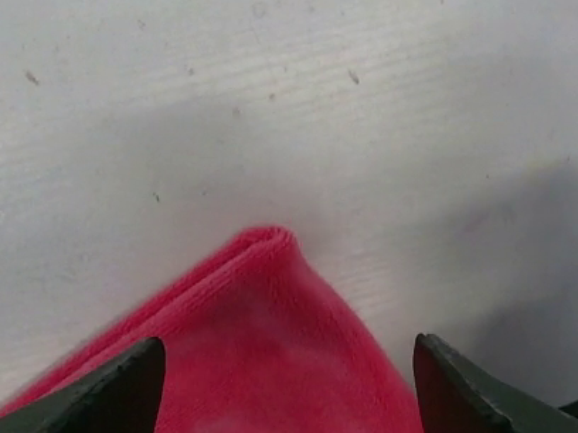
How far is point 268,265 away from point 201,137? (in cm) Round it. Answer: 5 cm
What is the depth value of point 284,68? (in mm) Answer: 195 mm
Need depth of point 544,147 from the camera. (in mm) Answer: 213 mm
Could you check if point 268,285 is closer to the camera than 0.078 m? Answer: No
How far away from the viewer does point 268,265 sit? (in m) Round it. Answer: 0.19 m
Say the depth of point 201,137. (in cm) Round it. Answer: 19 cm
